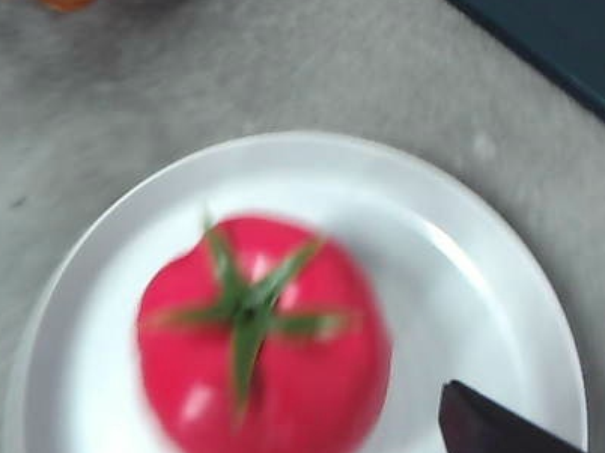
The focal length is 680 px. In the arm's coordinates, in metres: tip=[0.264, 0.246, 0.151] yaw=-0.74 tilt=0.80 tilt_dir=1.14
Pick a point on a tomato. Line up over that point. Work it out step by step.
Tomato: pixel (262, 351)
Going straight down, the gripper lands at: (276, 439)
Offset right in the image ~ -0.001 m
Offset up in the image ~ 0.022 m
Image right, in the arm's axes = (cos(yaw), sin(yaw)) = (cos(-0.74), sin(-0.74)) = (0.738, -0.674)
Image up, in the arm's axes = (-sin(yaw), cos(yaw)) = (0.674, 0.738)
Move = offset right * image right + offset up * image up = -0.001 * (0.738, -0.674) + 0.022 * (0.674, 0.738) = (0.014, 0.017) m
Goal = tip + move = (0.264, 0.246) + (0.014, 0.017) = (0.278, 0.263) m
Length of the move = sqrt(0.014**2 + 0.017**2) = 0.022 m
Lined up before moving (within 0.02 m)? 0.022 >= 0.02, so no
